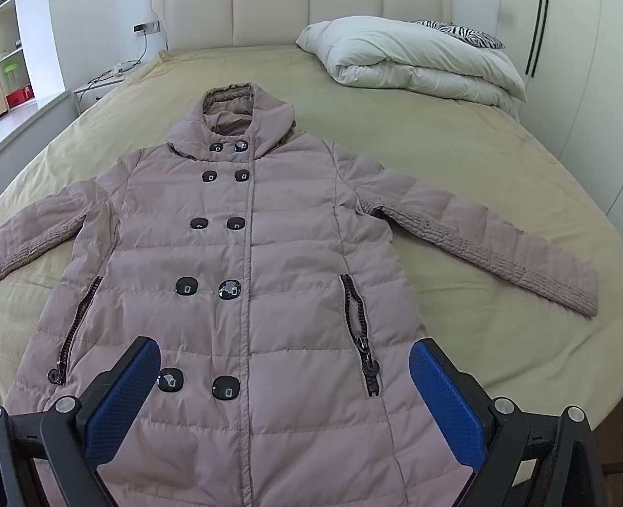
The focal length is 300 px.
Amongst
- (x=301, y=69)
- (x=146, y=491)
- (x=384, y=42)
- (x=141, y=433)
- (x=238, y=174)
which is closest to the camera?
(x=146, y=491)

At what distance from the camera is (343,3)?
4.074 ft

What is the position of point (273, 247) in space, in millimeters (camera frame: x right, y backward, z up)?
(-40, -319, 7)

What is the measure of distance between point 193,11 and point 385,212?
1.71 m

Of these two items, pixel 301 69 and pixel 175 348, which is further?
pixel 301 69

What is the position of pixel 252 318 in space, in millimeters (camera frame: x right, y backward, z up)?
(-54, -273, -60)

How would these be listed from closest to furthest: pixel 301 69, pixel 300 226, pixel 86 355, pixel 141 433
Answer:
pixel 141 433, pixel 86 355, pixel 300 226, pixel 301 69

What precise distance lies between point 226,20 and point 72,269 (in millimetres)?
1647

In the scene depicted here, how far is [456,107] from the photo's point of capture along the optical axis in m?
0.89

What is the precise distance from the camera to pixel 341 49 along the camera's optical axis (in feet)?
2.85

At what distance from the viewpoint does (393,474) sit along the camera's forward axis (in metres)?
0.18

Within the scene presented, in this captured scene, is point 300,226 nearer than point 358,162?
Yes

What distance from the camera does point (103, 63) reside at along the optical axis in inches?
54.54

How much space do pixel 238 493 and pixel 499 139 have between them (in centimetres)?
102.3

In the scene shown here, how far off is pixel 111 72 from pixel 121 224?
1832 mm

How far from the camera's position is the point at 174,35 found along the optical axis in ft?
4.19

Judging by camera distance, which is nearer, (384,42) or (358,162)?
(358,162)

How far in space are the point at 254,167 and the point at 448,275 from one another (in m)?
0.31

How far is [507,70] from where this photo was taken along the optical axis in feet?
2.72

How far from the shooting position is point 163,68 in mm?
1061

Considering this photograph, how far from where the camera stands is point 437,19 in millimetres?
1291

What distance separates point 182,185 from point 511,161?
32.01 inches

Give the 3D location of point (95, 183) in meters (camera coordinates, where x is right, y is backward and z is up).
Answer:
(-0.346, -0.391, 0.117)
